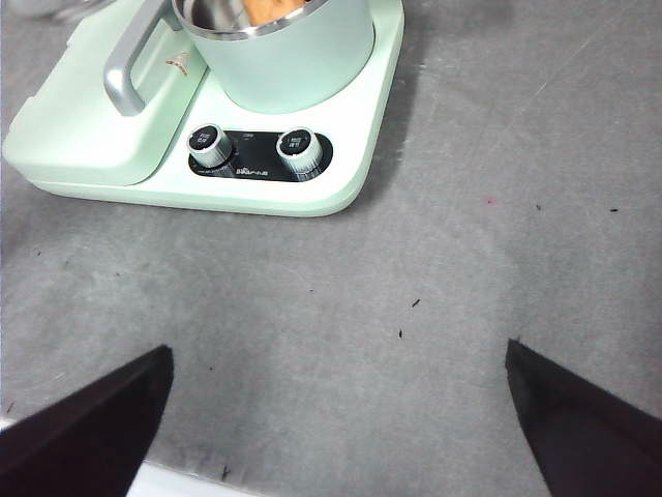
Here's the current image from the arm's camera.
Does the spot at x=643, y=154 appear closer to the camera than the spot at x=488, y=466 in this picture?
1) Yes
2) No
2) No
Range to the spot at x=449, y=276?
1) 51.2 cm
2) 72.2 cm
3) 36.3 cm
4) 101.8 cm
3) 36.3 cm
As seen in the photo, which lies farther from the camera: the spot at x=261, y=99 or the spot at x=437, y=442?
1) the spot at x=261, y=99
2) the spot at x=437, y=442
1) the spot at x=261, y=99
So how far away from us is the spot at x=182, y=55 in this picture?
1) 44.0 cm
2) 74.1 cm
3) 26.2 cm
1) 44.0 cm
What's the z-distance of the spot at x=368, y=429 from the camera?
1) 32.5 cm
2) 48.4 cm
1) 32.5 cm
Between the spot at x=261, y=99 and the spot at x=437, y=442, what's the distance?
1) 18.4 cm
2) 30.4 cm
2) 30.4 cm
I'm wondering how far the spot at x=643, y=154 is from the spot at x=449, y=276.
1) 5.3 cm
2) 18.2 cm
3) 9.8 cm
2) 18.2 cm
